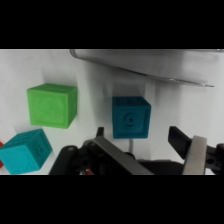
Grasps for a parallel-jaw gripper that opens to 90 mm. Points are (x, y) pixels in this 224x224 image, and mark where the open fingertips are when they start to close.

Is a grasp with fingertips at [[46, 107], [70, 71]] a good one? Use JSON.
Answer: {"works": false, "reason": "finger_hits_object"}

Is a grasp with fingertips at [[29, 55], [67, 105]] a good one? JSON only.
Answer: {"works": false, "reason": "finger_hits_object"}

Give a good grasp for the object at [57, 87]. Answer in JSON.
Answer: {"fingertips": [[36, 82], [73, 124]]}

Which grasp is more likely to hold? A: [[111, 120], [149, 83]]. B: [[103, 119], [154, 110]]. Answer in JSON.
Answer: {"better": "B", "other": "finger_hits_object"}

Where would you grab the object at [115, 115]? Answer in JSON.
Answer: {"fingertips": [[104, 116], [152, 115]]}

